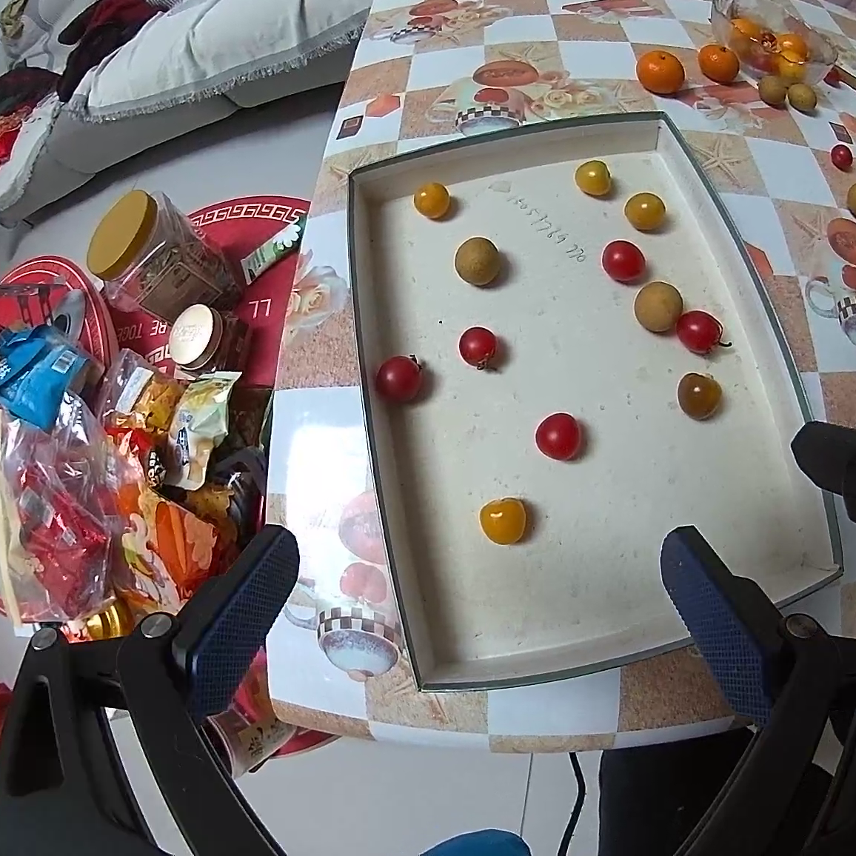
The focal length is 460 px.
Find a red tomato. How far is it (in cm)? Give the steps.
Position in the image: (557, 436)
Opposite edges: (537, 427), (583, 445)
Size in pixels = √((583 - 537)² + (445 - 427)²) = 49 px
Real size ≈ 2.4 cm
Depth = focal length × real size / size in pixels = 460 × 2.4 / 49 = 22.5 cm
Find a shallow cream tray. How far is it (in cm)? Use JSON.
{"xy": [757, 279], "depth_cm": 20.0}
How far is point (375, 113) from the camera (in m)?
0.31
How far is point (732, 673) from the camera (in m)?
0.07
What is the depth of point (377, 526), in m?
0.23
